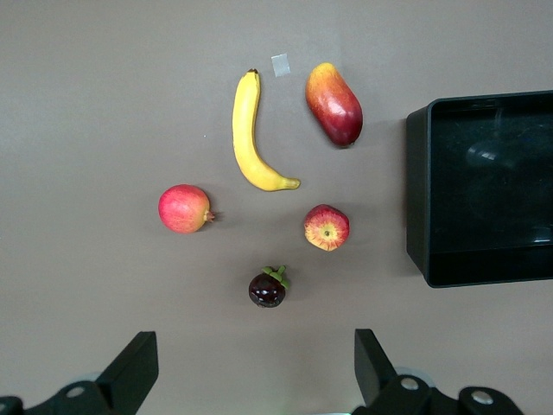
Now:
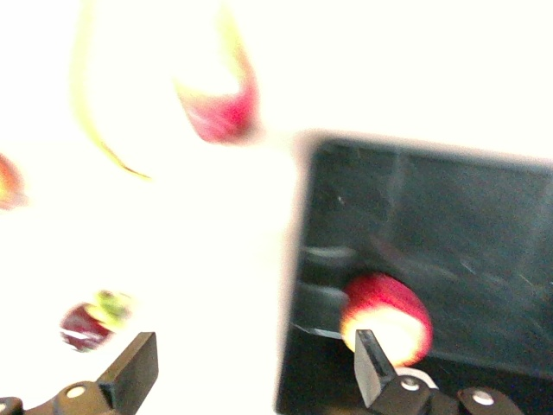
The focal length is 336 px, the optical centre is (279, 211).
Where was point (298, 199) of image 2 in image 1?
[389, 170]
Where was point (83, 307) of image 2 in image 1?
[266, 275]
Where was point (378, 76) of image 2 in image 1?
[419, 93]
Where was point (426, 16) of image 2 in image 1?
[436, 60]
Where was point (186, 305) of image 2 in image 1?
[326, 264]
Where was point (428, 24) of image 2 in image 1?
[438, 63]
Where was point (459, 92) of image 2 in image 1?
[462, 91]
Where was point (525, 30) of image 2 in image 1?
[485, 56]
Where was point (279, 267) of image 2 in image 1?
[384, 217]
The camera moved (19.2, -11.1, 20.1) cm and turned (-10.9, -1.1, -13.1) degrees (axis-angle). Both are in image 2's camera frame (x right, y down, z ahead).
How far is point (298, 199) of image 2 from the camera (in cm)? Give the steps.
Match in image 1: (389, 170)
Lens distortion: small
Corrected for the turn = (389, 170) rotated by (10.9, 1.1, 13.1) degrees = (414, 131)
Shift in x = 414 - 298 = 116 px
Pixels from centre = 414 - 279 = 135 px
Depth = (focal length * move right - pixels from centre * move ahead) / shift = (336 * 19.2 - 135 * 20.1) / 116 = (6451.2 - 2713.5) / 116 = 3737.7 / 116 = 32.2 cm
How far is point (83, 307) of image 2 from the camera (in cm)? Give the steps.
Match in image 1: (266, 275)
Lens distortion: small
Corrected for the turn = (266, 275) rotated by (10.9, 1.1, 13.1) degrees = (266, 207)
Shift in x = 266 - 83 = 183 px
Pixels from centre = 266 - 279 = -13 px
Depth = (focal length * move right - pixels from centre * move ahead) / shift = (336 * 19.2 - (-13) * 20.1) / 183 = (6451.2 - (-261.3)) / 183 = 6712.5 / 183 = 36.7 cm
